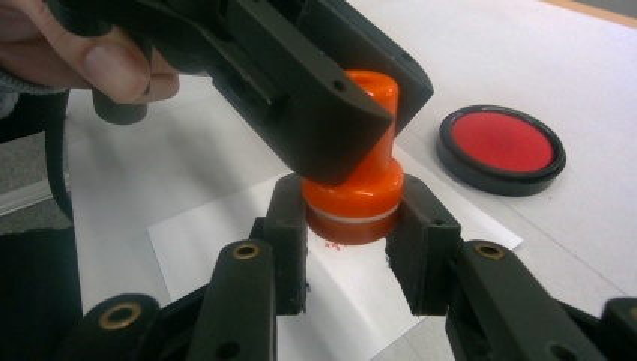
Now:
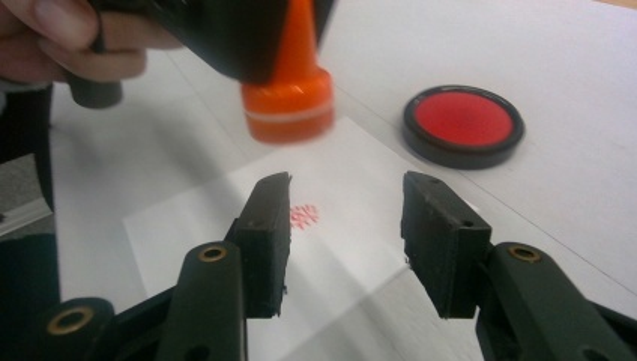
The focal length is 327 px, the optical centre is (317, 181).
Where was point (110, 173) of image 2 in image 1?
[129, 175]
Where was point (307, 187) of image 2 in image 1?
hidden
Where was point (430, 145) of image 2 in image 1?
[469, 167]
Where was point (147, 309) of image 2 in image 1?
on the gripper
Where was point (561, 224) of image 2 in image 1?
[608, 262]
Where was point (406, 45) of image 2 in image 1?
[435, 58]
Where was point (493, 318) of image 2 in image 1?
on the gripper
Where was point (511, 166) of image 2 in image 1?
[552, 195]
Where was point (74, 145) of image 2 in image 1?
[90, 141]
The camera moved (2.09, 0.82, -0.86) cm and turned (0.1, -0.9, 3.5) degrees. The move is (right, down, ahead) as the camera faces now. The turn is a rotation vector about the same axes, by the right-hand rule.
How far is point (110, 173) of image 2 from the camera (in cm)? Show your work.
Match in image 1: (129, 175)
Lens distortion: small
Corrected for the turn = (129, 175) rotated by (-0.1, 0.9, -3.5) degrees = (136, 187)
Parallax in x = 136 − 110 = 26 px
Pixels from centre = 136 − 317 = -181 px
Depth = (focal length × move right − pixels from centre × move ahead) ÷ parallax = (327 × 2.09 − (-181) × (-0.86)) ÷ 26 = (683.43 − 155.66) ÷ 26 = 527.77 ÷ 26 = 20.3 cm
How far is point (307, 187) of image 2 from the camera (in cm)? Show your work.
Match in image 1: hidden, so can't triangulate
Depth ≈ 18.1 cm
